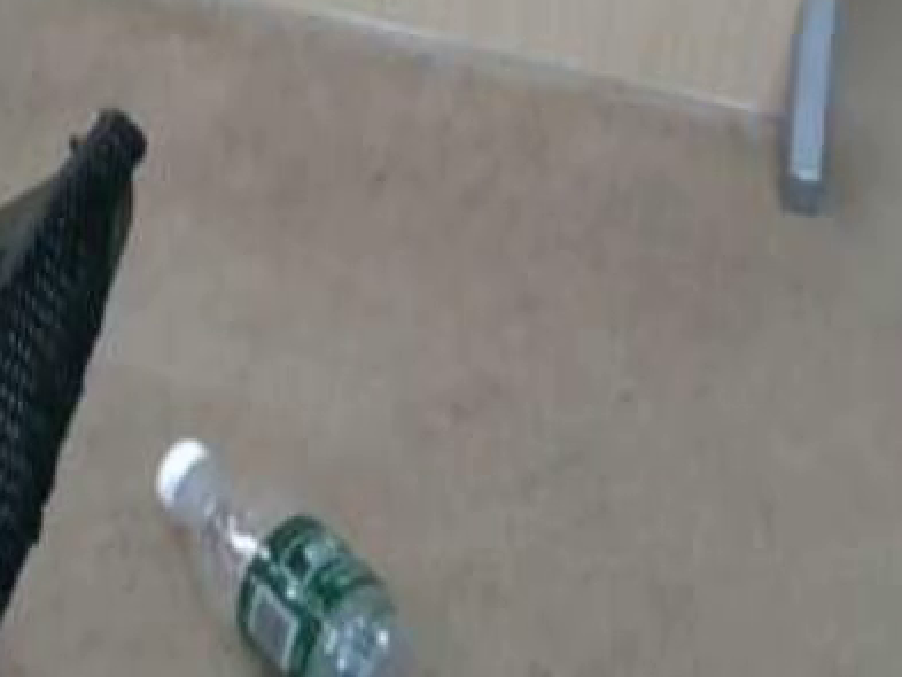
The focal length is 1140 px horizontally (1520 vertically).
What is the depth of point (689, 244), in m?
0.940
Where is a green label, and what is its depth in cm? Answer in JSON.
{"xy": [301, 574], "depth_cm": 54.9}
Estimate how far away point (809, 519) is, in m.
0.724
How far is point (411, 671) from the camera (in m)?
0.596
